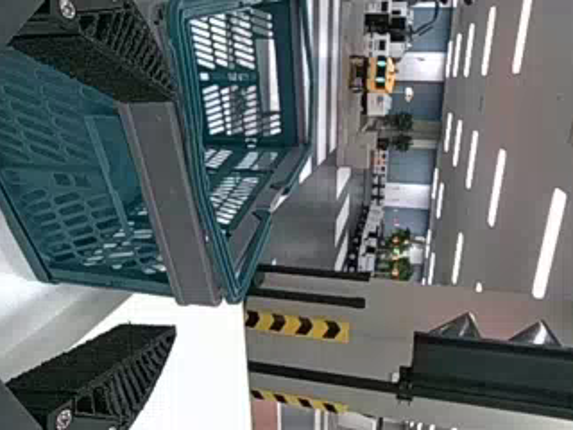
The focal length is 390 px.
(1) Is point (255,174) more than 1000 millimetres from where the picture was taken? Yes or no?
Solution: no
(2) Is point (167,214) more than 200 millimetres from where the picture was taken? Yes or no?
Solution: yes
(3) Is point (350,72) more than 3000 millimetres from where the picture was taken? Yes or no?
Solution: yes
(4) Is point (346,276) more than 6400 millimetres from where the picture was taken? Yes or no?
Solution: no
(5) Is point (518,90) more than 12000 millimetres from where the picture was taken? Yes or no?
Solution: no
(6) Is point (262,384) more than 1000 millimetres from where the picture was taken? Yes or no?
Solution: yes
